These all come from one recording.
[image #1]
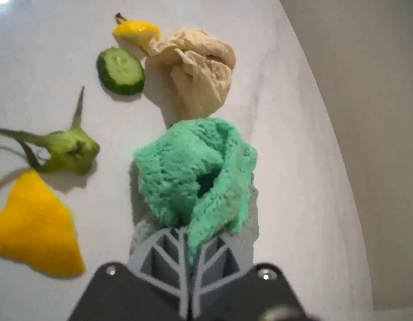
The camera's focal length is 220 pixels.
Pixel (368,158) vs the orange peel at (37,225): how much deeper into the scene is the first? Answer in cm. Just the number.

73.0

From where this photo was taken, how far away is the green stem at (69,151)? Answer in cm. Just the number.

7.8

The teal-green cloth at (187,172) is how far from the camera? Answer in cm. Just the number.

10.0

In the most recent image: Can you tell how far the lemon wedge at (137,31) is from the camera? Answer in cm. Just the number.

12.5

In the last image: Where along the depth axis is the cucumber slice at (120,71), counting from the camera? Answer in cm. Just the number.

11.1

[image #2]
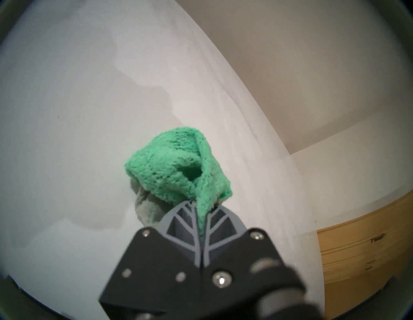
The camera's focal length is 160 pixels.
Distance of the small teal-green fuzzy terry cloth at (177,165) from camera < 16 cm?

Yes

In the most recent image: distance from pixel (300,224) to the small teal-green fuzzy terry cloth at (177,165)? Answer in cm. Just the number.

49.1

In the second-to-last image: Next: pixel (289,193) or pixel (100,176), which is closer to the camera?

pixel (100,176)

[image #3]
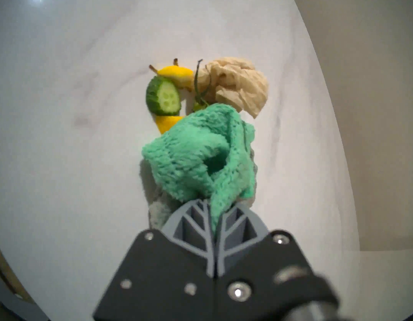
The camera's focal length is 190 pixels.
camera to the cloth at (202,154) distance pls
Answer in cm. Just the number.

10.0

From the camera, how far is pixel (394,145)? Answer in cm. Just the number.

66.3

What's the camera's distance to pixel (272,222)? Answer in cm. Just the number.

20.5

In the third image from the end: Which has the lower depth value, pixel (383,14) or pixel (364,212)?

pixel (383,14)

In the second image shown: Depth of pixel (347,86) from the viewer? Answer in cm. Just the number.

72.7

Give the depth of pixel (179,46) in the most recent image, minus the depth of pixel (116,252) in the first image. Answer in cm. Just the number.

5.2

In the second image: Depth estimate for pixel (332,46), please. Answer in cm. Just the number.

62.0

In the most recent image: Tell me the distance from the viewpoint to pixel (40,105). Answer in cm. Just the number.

7.7

